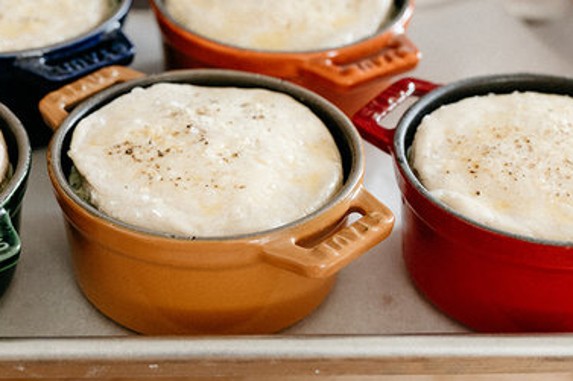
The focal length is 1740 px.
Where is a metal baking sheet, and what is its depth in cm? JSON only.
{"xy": [44, 292], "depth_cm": 60.1}
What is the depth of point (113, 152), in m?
0.607
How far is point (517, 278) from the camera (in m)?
0.560
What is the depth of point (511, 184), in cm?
59.2
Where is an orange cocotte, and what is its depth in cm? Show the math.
Location: (208, 266)
Edge pixels: (56, 202), (370, 248)
Apparent span = sqrt((370 - 56)^2 + (248 - 202)^2) = 317 px
Physical span ≈ 10.3 cm
Depth = focal length * physical span / apparent span = 1740 * 10.3 / 317 = 56.5 cm
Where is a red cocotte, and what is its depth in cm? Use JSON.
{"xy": [544, 266], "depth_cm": 55.3}
